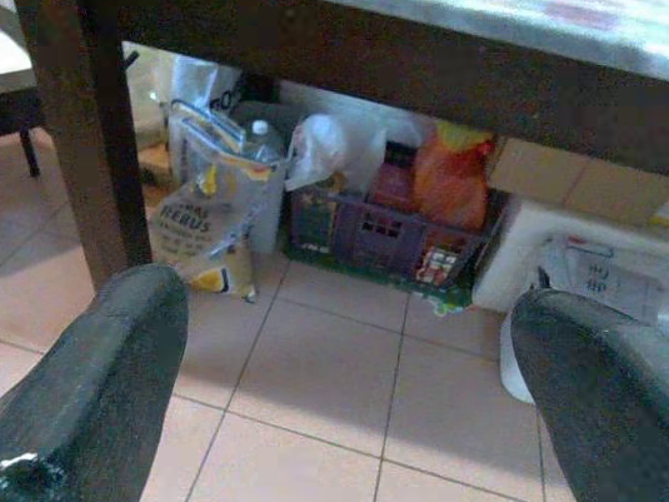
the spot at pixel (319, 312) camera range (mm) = 1037
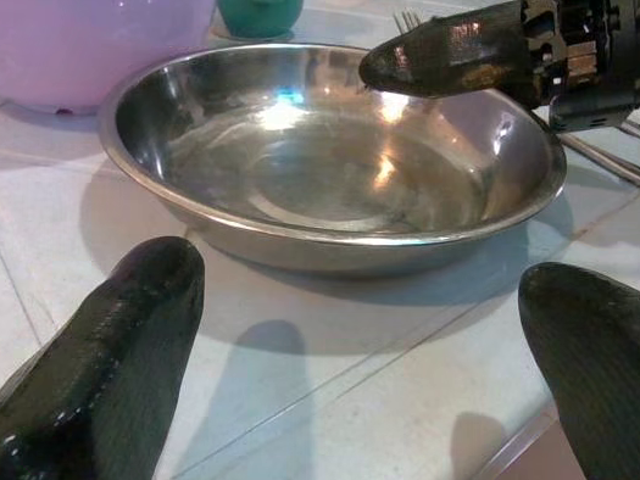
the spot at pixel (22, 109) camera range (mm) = 231
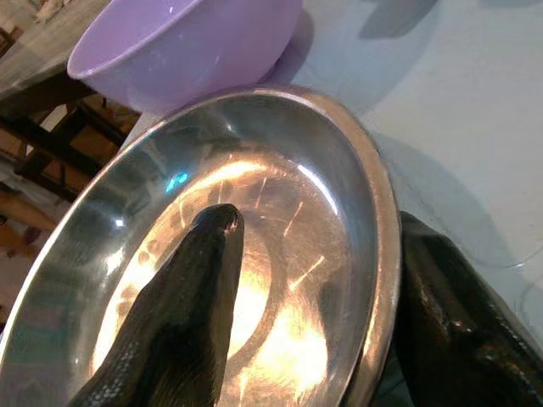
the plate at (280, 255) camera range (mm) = 134
